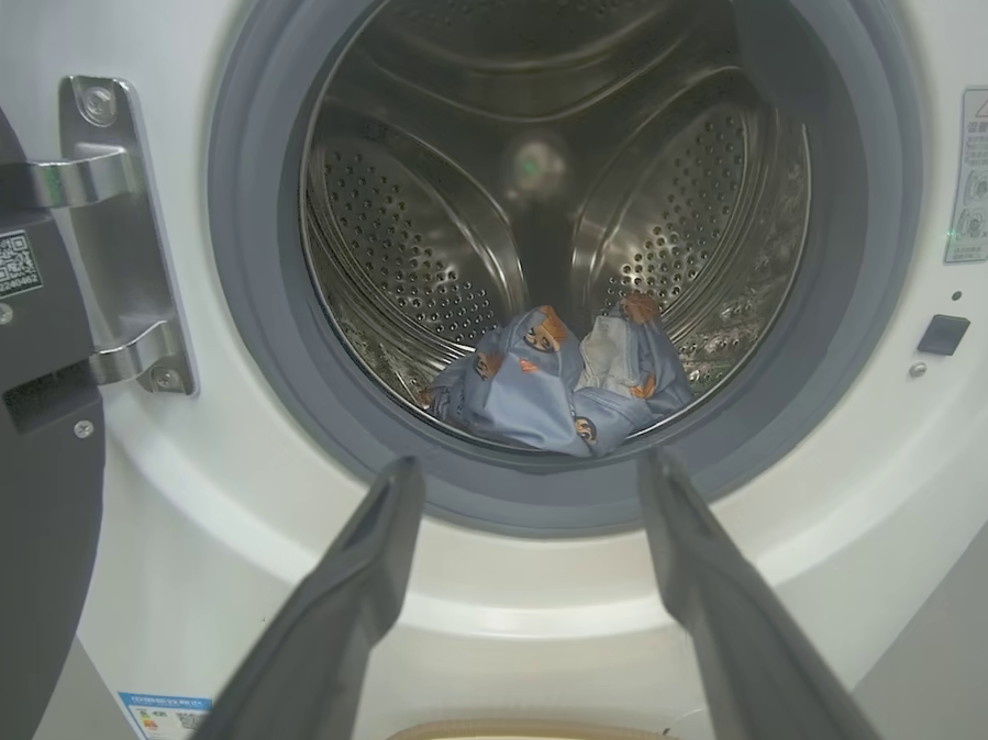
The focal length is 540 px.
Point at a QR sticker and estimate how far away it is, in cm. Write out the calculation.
Pixel: (10, 262)
Endpoints: (0, 234), (19, 294)
Apparent span = sqrt((19 - 0)**2 + (294 - 234)**2) = 63 px
Actual span ~ 2.0 cm
Distance from the camera = focal length * actual span / apparent span = 540 * 2.0 / 63 = 17.1 cm
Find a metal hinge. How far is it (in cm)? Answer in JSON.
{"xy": [122, 230], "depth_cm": 20.4}
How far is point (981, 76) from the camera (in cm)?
20.7
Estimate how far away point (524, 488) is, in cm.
33.2
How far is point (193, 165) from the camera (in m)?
0.203
